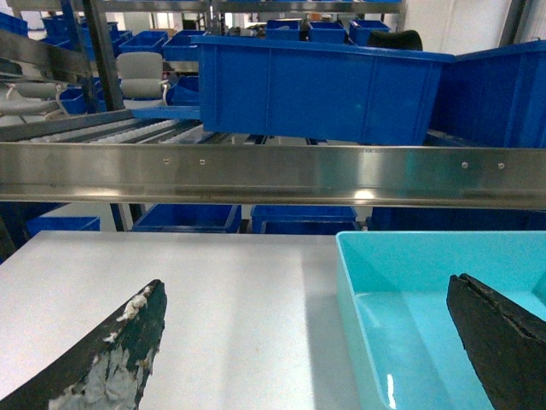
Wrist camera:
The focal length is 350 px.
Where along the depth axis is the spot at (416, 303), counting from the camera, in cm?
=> roughly 47.0 cm
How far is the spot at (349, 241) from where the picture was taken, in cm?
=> roughly 45.4 cm
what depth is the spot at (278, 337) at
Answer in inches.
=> roughly 16.9 in
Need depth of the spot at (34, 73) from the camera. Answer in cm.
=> roughly 105.2 cm
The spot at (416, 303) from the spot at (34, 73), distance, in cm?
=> roughly 124.0 cm
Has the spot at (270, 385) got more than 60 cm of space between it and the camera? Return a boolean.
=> false
